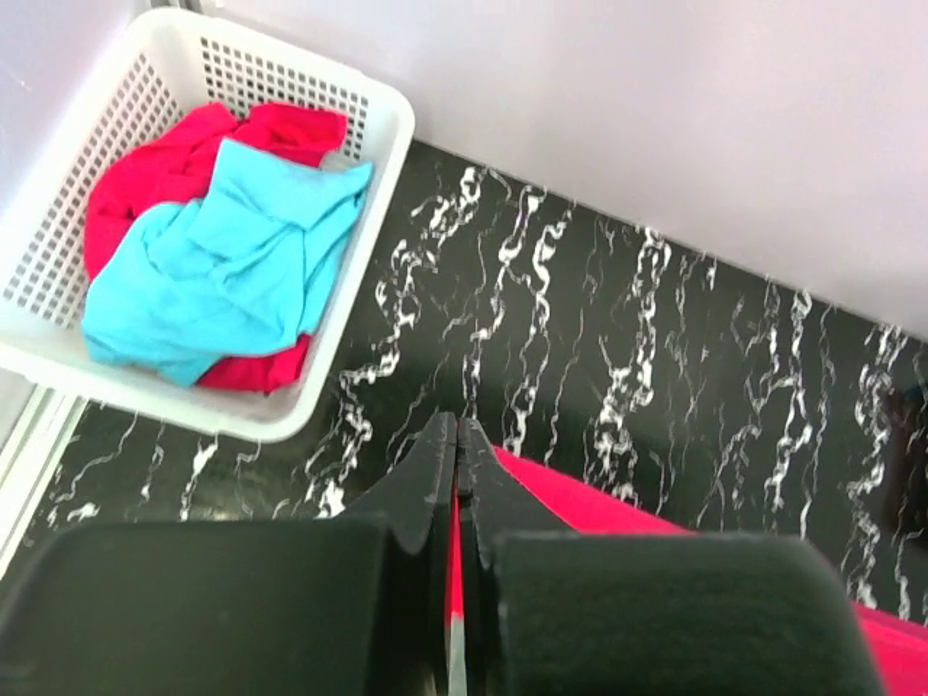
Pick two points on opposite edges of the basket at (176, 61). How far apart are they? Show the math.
True size ≈ 26.6 cm
Edges: (34, 166), (359, 284)
Size in pixels = sqrt((359 - 34)^2 + (284 - 166)^2) = 346 px
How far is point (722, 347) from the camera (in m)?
0.675
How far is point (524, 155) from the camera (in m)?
0.626
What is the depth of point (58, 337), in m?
0.479
